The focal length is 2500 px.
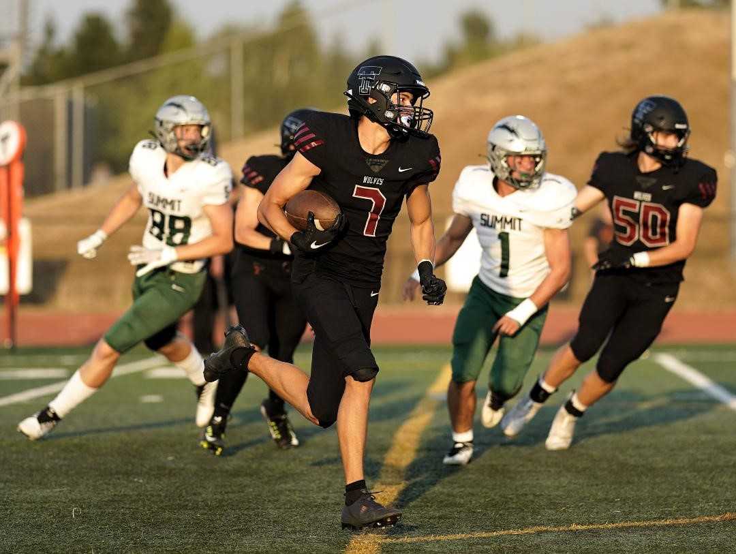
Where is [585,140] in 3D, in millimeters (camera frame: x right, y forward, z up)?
(5593, 64187, 3501)

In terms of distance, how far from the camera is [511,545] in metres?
8.69

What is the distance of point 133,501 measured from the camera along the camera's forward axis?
33.9 feet

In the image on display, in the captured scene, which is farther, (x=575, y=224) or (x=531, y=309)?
(x=575, y=224)

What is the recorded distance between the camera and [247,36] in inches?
2280

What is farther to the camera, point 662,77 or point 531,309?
point 662,77

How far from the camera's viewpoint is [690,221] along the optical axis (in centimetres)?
1273

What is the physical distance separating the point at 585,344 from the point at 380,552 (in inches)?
186

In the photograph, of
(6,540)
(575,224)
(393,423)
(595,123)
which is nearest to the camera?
(6,540)

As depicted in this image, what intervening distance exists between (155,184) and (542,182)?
2.13m

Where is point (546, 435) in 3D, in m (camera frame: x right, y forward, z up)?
(1.02, 14.20, -0.90)

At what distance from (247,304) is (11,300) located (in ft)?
44.9

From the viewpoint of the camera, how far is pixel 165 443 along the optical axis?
44.1 ft

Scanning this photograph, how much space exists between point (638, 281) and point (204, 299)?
10189mm

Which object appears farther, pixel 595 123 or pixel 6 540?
pixel 595 123

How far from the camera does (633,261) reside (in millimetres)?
12656

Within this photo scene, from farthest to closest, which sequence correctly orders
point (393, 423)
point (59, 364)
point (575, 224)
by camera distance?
1. point (575, 224)
2. point (59, 364)
3. point (393, 423)

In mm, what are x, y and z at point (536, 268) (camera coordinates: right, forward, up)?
(865, 12820, 45)

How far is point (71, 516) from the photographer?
9687 mm

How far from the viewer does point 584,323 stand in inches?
518

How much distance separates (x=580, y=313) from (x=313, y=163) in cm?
399

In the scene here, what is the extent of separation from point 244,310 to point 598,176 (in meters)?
2.06

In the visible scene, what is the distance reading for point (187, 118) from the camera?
13305 millimetres
